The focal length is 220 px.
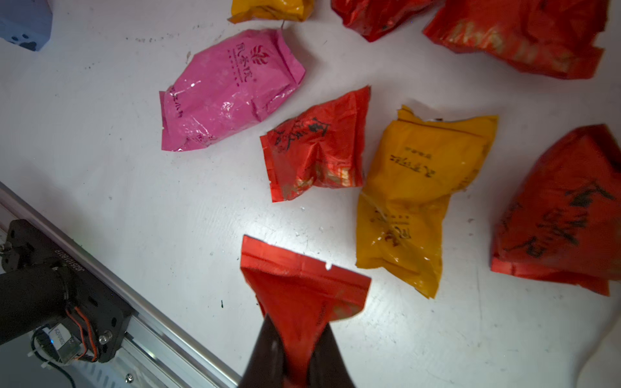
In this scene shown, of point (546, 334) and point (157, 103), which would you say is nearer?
point (546, 334)

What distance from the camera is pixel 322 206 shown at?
183 mm

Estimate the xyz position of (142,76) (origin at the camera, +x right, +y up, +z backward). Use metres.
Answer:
(-0.160, 0.110, -0.218)

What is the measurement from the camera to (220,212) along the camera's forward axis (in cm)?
20.6

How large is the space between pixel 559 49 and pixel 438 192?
9.4cm

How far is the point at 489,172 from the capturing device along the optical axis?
154mm

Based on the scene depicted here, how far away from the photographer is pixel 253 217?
0.198m

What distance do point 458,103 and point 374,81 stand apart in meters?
0.061

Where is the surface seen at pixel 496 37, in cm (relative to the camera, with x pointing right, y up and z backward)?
(11.3, 8.5, -12.6)

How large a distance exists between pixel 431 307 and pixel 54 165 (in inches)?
16.38

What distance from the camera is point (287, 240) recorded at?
0.192 m

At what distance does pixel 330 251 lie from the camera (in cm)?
18.4

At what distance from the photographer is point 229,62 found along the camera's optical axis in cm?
16.3

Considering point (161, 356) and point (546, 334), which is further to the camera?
point (161, 356)

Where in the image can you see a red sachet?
(302,285)

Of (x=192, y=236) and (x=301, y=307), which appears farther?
(x=192, y=236)

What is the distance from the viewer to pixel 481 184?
155mm

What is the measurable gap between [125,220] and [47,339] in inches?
5.79
